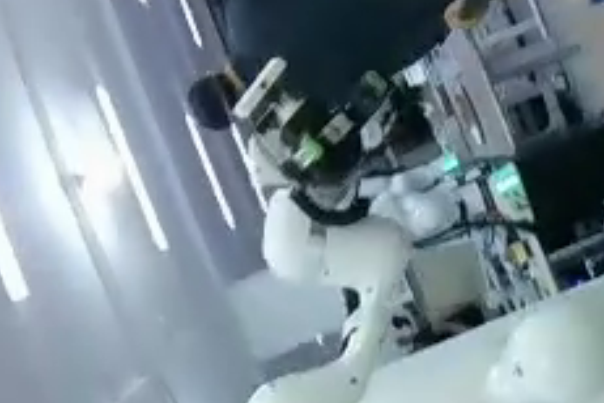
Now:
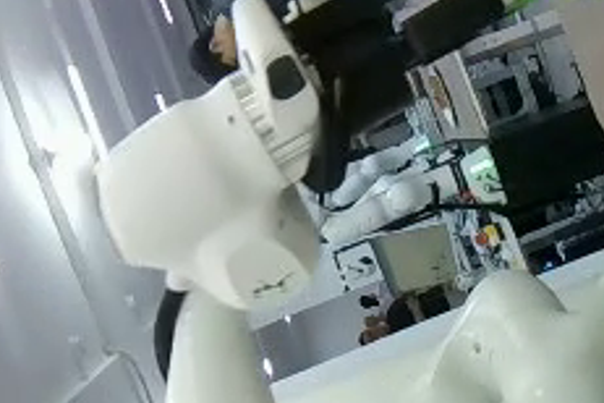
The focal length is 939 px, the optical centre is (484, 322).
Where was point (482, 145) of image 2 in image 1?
[509, 162]
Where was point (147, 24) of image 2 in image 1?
[176, 46]
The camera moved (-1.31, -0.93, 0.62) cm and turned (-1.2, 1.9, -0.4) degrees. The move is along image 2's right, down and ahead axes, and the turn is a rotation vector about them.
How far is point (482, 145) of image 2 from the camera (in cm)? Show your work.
Same point in image 1: (509, 162)
Lens distortion: small
Corrected for the turn = (509, 162) rotated by (1.2, -1.9, 0.4) degrees = (479, 142)
Shift in x = 479 - 482 = -3 px, too small to triangulate
Depth by eye ~ 340.0 cm
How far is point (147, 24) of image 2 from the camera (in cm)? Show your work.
Same point in image 1: (176, 46)
Lens distortion: too large to triangulate
Depth by eye ~ 643.2 cm
